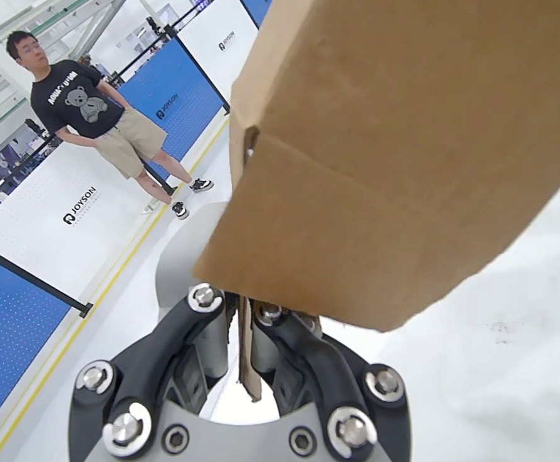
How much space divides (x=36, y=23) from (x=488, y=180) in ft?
20.317

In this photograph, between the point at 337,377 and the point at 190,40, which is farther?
the point at 190,40

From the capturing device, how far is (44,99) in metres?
1.722

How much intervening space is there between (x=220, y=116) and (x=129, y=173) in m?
1.795

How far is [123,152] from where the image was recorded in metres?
2.085

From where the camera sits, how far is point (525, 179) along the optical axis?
72 mm

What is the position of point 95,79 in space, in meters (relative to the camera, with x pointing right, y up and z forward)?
(-1.277, 1.067, 1.894)

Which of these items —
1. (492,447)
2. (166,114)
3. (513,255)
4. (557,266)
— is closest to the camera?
(492,447)

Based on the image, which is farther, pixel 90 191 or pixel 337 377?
pixel 90 191

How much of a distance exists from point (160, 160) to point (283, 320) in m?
2.534

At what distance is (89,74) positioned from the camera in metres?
1.862

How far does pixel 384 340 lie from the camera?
0.379 m

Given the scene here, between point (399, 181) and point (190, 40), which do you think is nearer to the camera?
point (399, 181)

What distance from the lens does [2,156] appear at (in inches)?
131.37

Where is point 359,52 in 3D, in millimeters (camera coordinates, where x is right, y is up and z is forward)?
(14, 31, 54)

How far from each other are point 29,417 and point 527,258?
2.780 m

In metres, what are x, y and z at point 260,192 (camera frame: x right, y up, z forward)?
(-0.004, 0.008, 0.066)

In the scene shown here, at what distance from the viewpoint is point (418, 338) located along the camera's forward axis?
0.361m

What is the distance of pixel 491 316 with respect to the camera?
0.339m

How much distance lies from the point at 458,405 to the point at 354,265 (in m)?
0.312

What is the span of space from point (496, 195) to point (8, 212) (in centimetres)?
278.1

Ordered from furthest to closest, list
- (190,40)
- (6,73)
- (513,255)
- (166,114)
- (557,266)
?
(190,40) > (166,114) > (6,73) > (513,255) > (557,266)

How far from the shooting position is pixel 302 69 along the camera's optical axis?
0.054 meters
